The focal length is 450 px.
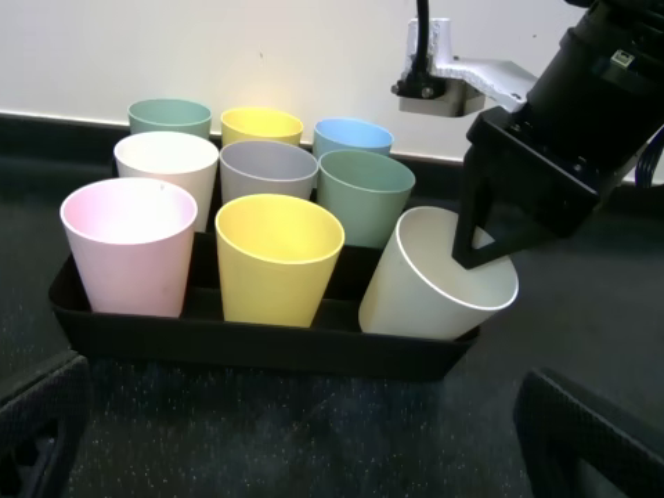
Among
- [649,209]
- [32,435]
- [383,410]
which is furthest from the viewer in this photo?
[649,209]

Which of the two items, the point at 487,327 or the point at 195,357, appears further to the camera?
the point at 487,327

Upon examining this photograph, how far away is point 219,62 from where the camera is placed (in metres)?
0.482

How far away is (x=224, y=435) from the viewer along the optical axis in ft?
0.793

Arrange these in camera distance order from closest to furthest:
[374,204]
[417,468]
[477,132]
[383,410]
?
1. [477,132]
2. [417,468]
3. [383,410]
4. [374,204]

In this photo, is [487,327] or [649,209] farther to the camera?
[649,209]

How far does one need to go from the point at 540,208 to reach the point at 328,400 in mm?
160

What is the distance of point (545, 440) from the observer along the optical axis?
0.297 feet

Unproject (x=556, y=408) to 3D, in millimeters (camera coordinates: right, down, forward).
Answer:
(41, 29, 87)

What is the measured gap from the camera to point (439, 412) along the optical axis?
0.944 feet

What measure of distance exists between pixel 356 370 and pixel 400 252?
0.084 meters

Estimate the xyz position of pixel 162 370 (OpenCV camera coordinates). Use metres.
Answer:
(-0.105, 0.075, 0.268)

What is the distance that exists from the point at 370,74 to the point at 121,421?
1.421ft

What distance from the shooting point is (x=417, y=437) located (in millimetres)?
269

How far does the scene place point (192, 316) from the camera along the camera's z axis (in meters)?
0.313

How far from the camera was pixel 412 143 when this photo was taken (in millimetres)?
565

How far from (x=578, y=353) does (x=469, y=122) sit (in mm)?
301

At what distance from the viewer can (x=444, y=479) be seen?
0.820 ft

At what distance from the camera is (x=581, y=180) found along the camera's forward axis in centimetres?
20.1

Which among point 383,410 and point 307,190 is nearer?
point 383,410

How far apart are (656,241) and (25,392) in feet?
2.236

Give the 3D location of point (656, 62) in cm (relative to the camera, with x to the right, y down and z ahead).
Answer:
(12.4, -7.2, 18.7)

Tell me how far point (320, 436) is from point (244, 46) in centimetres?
40.4
